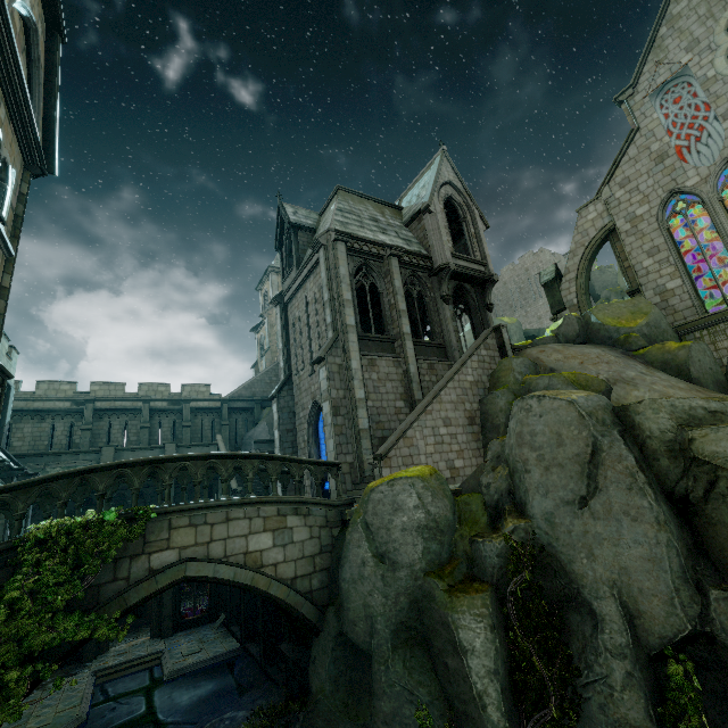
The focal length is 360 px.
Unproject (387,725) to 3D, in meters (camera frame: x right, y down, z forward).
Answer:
(0.49, 7.62, 7.68)

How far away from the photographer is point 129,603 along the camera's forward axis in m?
7.78

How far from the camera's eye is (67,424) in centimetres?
2536

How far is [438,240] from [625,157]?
1183 centimetres

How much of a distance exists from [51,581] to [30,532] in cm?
104

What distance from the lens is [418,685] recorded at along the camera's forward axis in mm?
7672

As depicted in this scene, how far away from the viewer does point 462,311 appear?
81.9 feet

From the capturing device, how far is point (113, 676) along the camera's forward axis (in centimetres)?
1698

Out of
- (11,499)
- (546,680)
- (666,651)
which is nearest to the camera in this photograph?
(666,651)

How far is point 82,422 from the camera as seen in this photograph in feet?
84.7

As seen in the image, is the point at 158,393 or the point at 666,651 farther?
the point at 158,393

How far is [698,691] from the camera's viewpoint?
6344 millimetres

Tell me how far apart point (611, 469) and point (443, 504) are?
3794mm

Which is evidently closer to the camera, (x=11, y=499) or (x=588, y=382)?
(x=11, y=499)

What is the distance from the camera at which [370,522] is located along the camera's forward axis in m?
9.34

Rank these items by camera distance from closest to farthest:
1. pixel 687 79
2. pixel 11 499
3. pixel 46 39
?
1. pixel 11 499
2. pixel 46 39
3. pixel 687 79

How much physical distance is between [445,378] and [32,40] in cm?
1880

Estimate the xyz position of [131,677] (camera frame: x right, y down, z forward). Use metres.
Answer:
(-10.78, 14.53, 16.88)

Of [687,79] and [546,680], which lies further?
[687,79]

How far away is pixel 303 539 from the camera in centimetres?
1010

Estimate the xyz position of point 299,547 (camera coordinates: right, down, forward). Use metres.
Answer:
(-1.76, 5.04, 9.98)

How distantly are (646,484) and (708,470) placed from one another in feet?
3.19

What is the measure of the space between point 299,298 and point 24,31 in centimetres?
1405
